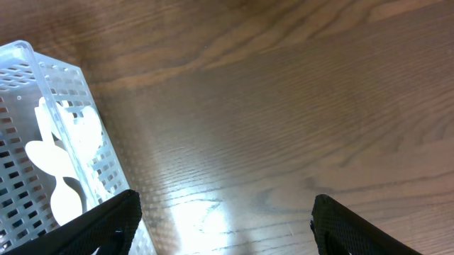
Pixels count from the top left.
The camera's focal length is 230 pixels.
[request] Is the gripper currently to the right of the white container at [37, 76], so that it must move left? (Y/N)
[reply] Y
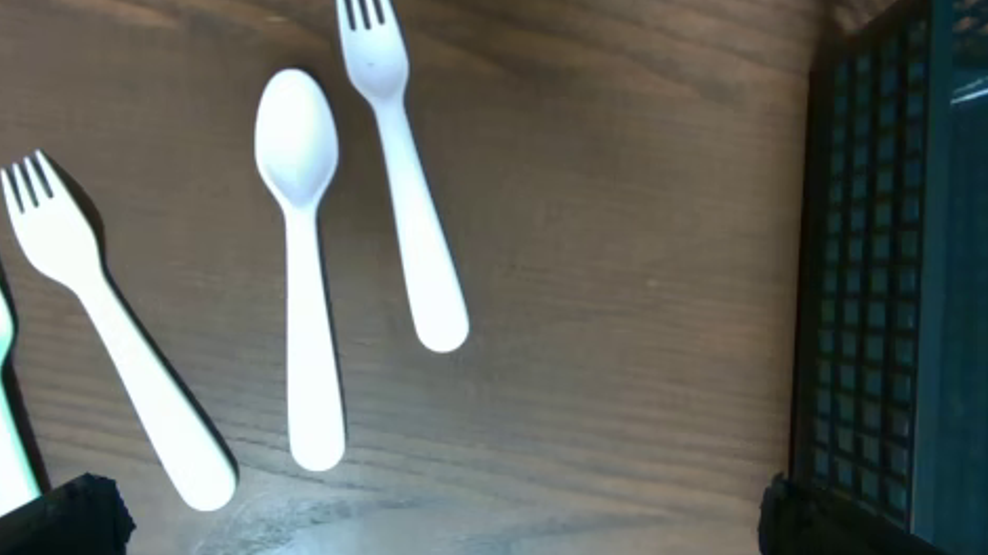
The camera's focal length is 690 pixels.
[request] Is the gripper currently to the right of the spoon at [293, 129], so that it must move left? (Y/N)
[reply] Y
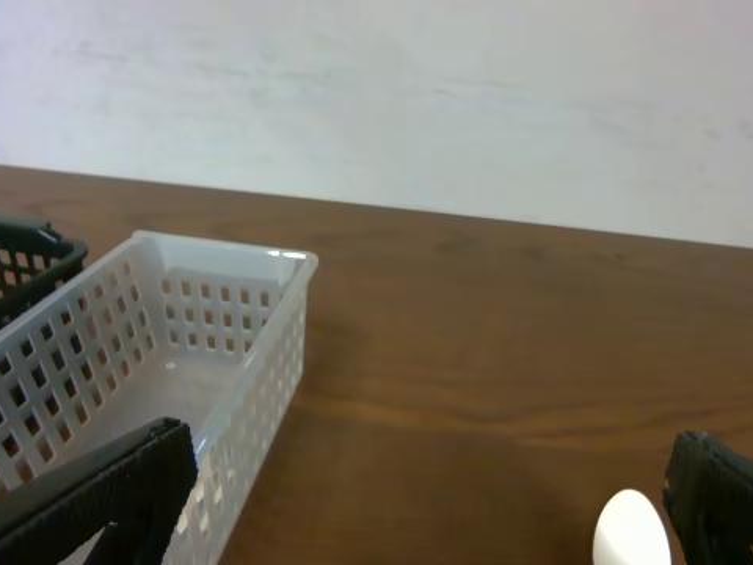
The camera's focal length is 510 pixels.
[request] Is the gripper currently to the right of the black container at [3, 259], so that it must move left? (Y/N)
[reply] Y
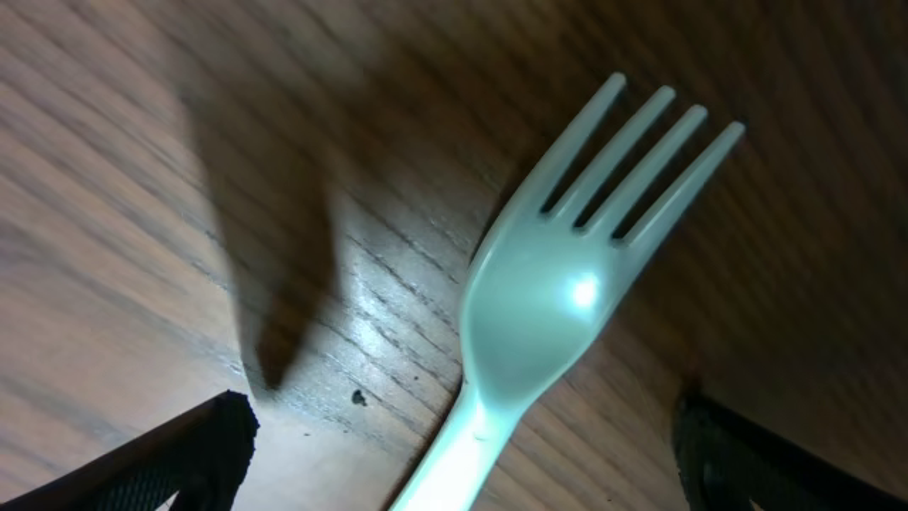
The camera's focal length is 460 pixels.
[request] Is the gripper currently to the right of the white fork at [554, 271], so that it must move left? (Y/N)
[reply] N
